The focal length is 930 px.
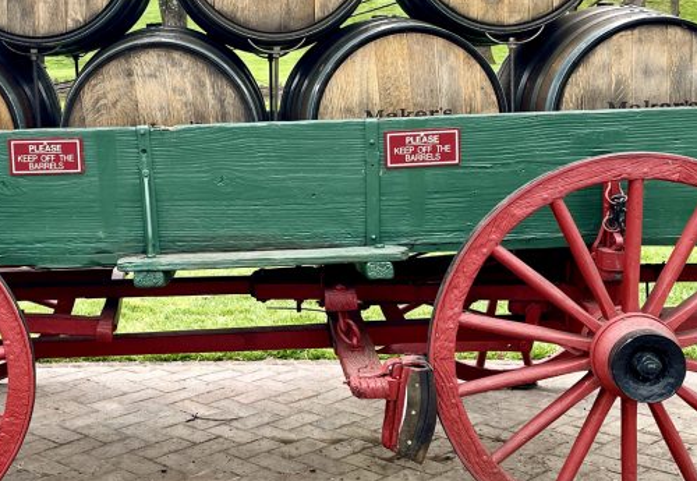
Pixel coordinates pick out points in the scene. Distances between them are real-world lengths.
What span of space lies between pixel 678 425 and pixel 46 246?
2.88 meters

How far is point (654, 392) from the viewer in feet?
9.85

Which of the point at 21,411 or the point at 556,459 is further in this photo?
the point at 556,459

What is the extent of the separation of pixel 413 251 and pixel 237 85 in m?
0.82

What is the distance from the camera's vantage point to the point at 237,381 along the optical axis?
4.84m

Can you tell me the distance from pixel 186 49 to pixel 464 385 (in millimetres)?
1437

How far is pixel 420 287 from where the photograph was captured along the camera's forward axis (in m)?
3.56

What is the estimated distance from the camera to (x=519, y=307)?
3.76m

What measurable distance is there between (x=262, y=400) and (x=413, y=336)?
1.24m

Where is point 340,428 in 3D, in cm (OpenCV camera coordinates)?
(-4, 84, 423)

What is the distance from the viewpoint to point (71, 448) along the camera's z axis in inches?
156

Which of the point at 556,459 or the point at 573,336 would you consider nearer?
the point at 573,336

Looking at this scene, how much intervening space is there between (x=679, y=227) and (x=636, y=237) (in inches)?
12.5

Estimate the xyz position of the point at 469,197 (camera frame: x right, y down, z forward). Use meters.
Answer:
(0.39, -0.15, 3.09)

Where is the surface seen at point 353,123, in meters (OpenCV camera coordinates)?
(0.01, -0.38, 2.96)

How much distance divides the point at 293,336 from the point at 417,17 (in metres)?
1.29

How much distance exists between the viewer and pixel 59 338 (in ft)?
11.4

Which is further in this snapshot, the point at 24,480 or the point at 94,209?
the point at 24,480

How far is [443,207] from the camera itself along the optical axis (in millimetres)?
3086

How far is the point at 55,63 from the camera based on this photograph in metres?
24.5

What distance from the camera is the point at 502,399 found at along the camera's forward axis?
185 inches
